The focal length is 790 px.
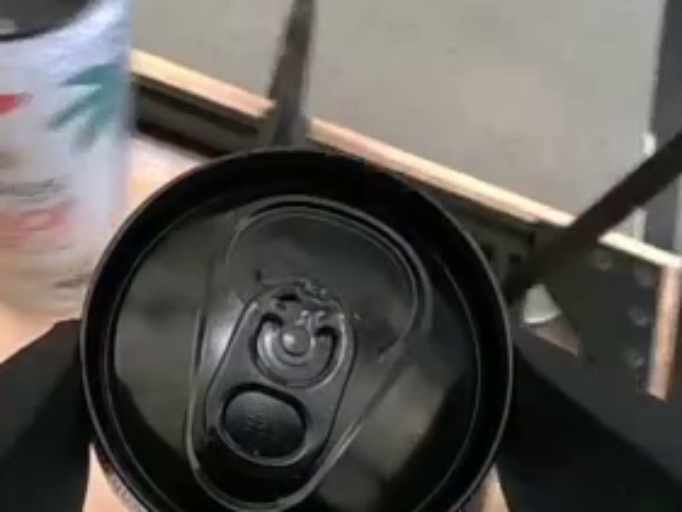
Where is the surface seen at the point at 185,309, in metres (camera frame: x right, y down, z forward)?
(-0.020, 0.007, 0.099)

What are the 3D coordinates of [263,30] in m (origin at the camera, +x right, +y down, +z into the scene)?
(-0.147, -0.417, 1.432)

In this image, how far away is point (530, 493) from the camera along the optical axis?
0.314ft

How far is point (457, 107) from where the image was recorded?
1439 mm

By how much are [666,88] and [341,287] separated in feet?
5.269

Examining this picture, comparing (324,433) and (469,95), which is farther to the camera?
(469,95)

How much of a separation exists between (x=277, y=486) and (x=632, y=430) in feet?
0.129

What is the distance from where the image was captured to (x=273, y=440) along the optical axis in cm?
9.6

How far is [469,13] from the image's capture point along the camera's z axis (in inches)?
60.71

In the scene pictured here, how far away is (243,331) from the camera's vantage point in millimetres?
98

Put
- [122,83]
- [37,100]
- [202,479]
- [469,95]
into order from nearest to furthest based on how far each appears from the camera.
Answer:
[202,479] → [37,100] → [122,83] → [469,95]

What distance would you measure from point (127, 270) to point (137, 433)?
0.020 m

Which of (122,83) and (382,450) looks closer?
(382,450)

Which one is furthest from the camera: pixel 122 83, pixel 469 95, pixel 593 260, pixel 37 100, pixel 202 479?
pixel 469 95

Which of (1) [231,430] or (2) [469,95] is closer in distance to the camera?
(1) [231,430]

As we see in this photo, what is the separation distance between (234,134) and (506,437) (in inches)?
10.87

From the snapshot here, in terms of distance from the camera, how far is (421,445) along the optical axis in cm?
10.0

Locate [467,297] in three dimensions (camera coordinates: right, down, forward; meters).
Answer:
(0.016, 0.005, 0.107)

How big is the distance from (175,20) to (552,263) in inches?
49.67

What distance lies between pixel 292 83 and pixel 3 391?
0.297m

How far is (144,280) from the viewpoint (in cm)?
9.9

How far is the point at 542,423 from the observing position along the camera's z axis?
0.093 m

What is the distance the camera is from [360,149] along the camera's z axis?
0.379m
